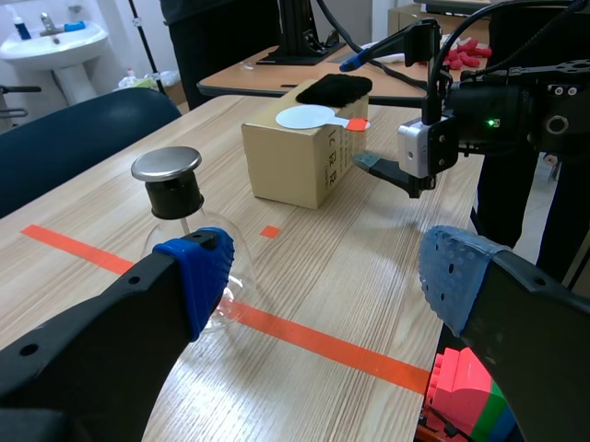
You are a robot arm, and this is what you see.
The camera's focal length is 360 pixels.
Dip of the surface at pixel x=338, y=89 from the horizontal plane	8°
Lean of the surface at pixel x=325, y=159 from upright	0°
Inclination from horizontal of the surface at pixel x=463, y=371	48°
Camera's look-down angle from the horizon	37°
